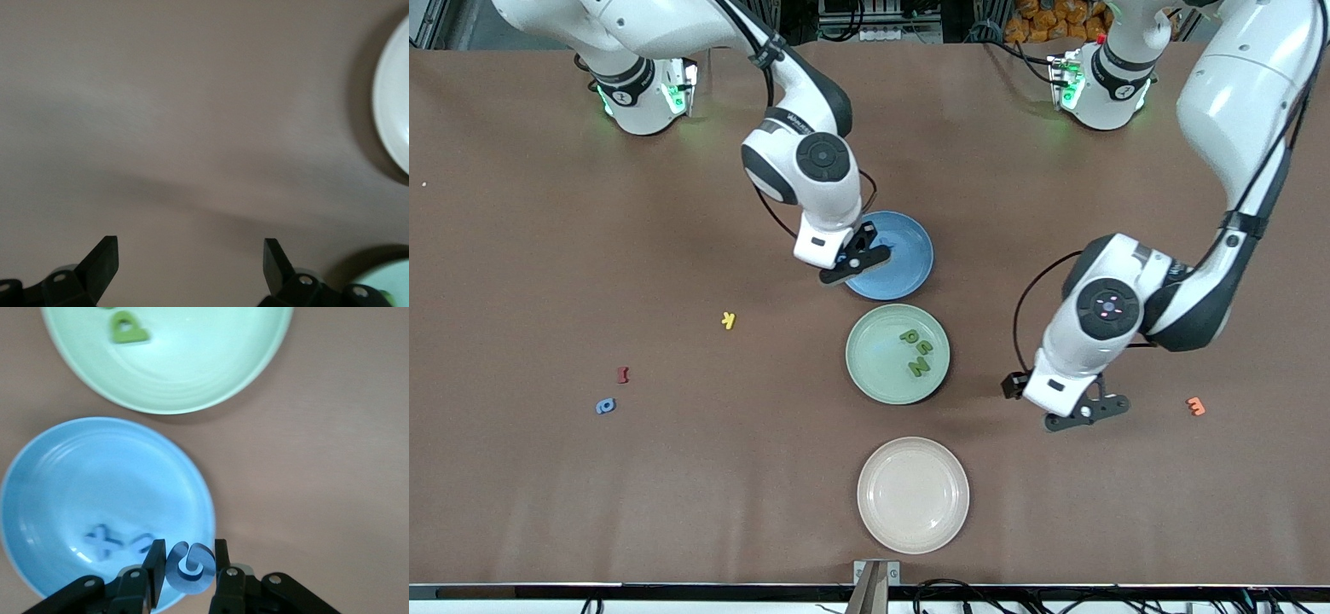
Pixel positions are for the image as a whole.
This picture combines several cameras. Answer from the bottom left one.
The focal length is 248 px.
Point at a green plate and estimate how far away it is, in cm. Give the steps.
Pixel: (192, 371)
Edge pixels: (64, 361), (270, 361)
Apparent size = 270 - 64 = 206 px
Real size ≈ 17.6 cm
Distance from the camera = focal length × real size / apparent size = 248 × 17.6 / 206 = 21.2 cm
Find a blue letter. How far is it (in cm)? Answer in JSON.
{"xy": [190, 566], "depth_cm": 13.7}
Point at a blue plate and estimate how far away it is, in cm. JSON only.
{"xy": [64, 473], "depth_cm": 24.1}
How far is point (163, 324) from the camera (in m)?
0.223
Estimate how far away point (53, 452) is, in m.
0.231
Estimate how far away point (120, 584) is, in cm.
10.8
